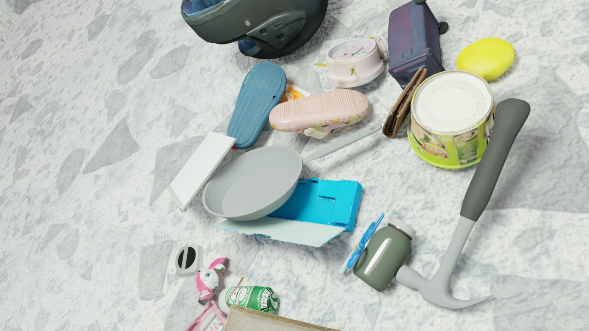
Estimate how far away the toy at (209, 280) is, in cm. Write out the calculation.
Opposite edges: (218, 258), (201, 304)
True size ≈ 9.6 cm
Size in pixels = √((218 - 201)² + (304 - 258)²) = 49 px
Focal length ≈ 420 px
Depth = focal length · true size / size in pixels = 420 · 9.6 / 49 = 82.3 cm
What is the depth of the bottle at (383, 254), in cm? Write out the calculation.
Opposite edges: (405, 223), (366, 282)
True size ≈ 11.1 cm
Size in pixels = √((405 - 366)² + (282 - 223)²) = 71 px
Depth = focal length · true size / size in pixels = 420 · 11.1 / 71 = 65.7 cm
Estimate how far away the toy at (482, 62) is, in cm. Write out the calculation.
Opposite edges: (456, 59), (514, 59)
True size ≈ 10.1 cm
Size in pixels = 514 - 456 = 58 px
Depth = focal length · true size / size in pixels = 420 · 10.1 / 58 = 73.1 cm
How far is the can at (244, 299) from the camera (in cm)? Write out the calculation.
Opposite edges: (218, 300), (278, 298)
True size ≈ 10.6 cm
Size in pixels = √((278 - 218)² + (300 - 298)²) = 60 px
Depth = focal length · true size / size in pixels = 420 · 10.6 / 60 = 74.2 cm
